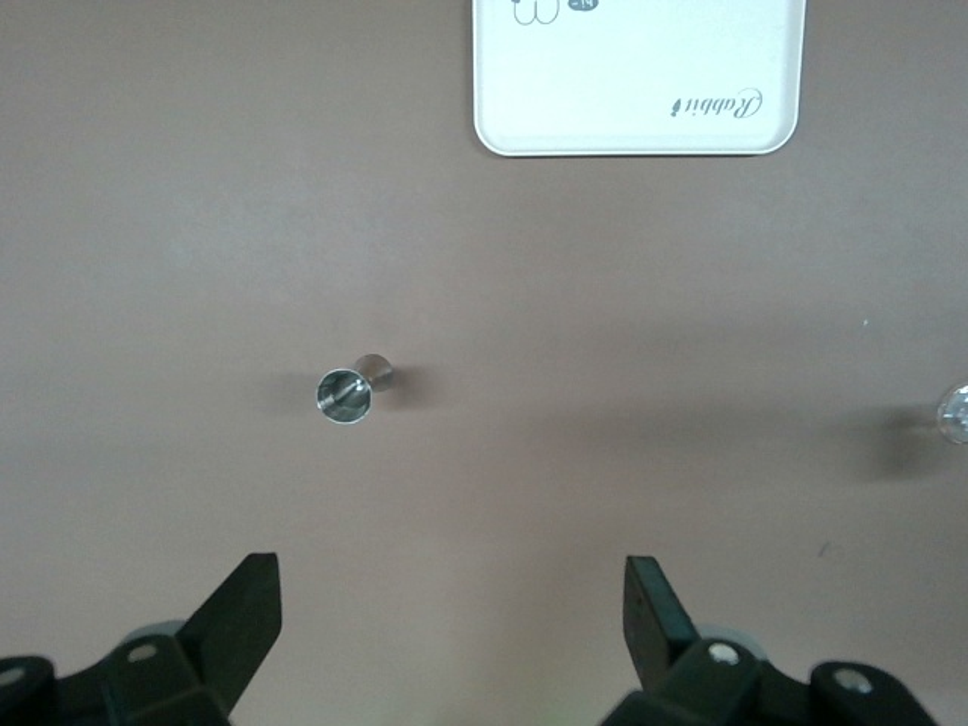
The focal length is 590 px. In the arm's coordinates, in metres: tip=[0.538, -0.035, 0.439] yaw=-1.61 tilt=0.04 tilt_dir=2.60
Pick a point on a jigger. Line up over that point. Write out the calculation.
Jigger: at (350, 390)
Where the gripper would land: (486, 378)
Error right in the image ≈ -0.116 m
Error up in the image ≈ 0.004 m
Image right, in the arm's axes = (cos(yaw), sin(yaw)) = (cos(-1.61), sin(-1.61)) = (-0.039, -0.999)
Image up, in the arm's axes = (-sin(yaw), cos(yaw)) = (0.999, -0.039)
Move = error right × image right + error up × image up = -0.116 × (-0.039, -0.999) + 0.004 × (0.999, -0.039) = (0.009, 0.116) m
New position = tip + move = (0.538, -0.035) + (0.009, 0.116) = (0.547, 0.081) m
Distance to move = √(0.009² + 0.116²) = 0.116 m
Lined up before moving (within 0.02 m)? 0.116 ≥ 0.02, so no
